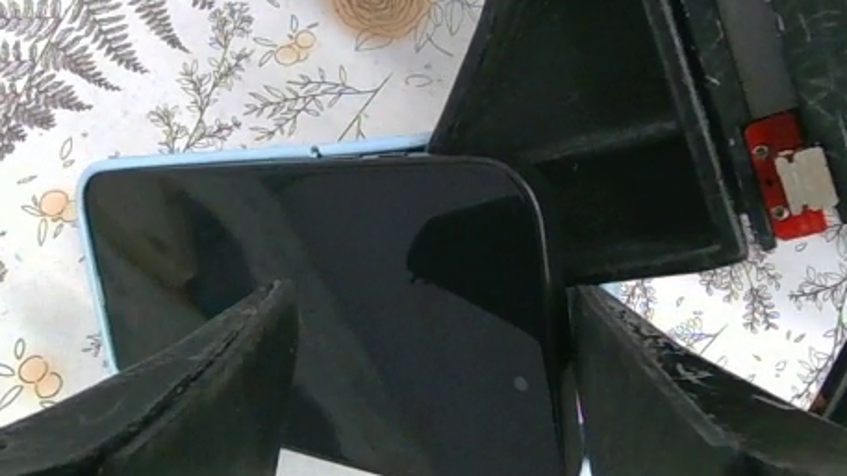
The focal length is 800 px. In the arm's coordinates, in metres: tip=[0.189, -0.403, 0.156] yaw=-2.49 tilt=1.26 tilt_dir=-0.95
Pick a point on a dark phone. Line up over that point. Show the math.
Dark phone: at (332, 250)
Where the gripper would land: (419, 314)
Error right in the picture ≈ -0.017 m
Error up in the picture ≈ 0.016 m
Picture right, in the arm's axes = (cos(yaw), sin(yaw)) = (cos(-2.49), sin(-2.49)) = (-0.795, -0.606)
Picture up, in the arm's axes = (-sin(yaw), cos(yaw)) = (0.606, -0.795)
Move = error right × picture right + error up × picture up = -0.017 × (-0.795, -0.606) + 0.016 × (0.606, -0.795) = (0.023, -0.002) m
New position = tip + move = (0.189, -0.403) + (0.023, -0.002) = (0.212, -0.405) m
Distance to move = √(0.023² + (-0.002)²) = 0.023 m
Already lined up (within 0.02 m)? 0.023 ≥ 0.02, so no
